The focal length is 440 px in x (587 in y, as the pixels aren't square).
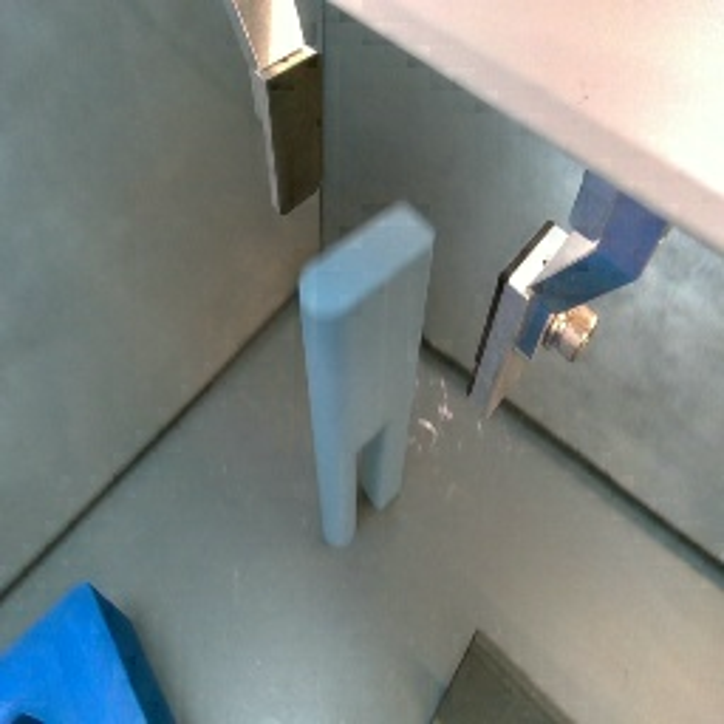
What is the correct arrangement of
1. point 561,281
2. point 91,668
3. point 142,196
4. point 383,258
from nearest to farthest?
point 561,281, point 383,258, point 91,668, point 142,196

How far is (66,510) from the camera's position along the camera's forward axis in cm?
25.7

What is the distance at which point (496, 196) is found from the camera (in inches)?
11.86

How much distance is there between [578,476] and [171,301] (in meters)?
0.28

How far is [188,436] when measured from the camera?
0.29 meters

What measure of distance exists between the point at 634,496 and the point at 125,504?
310 mm

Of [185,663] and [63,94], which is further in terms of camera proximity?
[63,94]

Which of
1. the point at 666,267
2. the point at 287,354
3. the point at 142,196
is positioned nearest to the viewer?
the point at 666,267

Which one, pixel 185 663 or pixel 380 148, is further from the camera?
pixel 380 148

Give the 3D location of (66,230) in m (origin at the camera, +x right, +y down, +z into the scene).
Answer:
(-0.169, -0.060, 0.259)

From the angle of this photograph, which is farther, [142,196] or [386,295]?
[142,196]

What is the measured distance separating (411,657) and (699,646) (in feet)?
0.51

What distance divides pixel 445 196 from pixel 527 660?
0.23 metres

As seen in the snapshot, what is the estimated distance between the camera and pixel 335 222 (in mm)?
358

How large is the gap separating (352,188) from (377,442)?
0.18 meters

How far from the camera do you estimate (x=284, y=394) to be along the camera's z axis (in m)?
0.31

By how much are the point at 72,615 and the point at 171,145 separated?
217 millimetres

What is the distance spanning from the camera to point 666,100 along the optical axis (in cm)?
5.8

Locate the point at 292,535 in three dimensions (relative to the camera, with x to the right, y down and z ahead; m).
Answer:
(-0.036, 0.076, 0.263)

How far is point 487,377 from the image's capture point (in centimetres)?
13.1

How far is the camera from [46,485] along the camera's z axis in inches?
9.93

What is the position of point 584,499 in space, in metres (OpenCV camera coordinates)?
(0.144, 0.063, 0.274)

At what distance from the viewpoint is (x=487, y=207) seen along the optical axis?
0.30 meters
